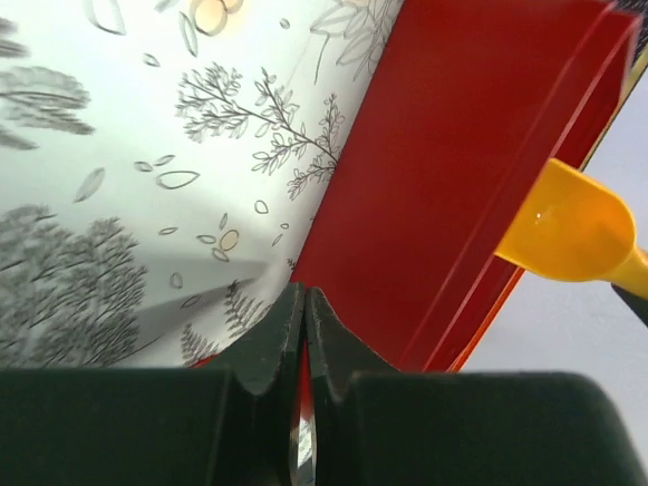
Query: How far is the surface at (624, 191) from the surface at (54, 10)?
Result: 84.4 cm.
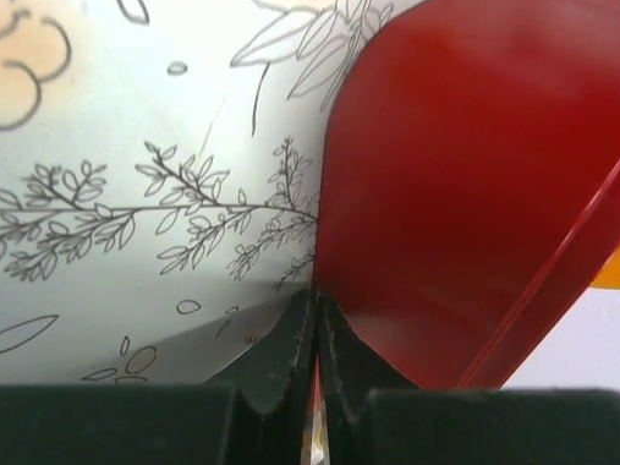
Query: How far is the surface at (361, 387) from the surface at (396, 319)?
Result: 4.3 cm.
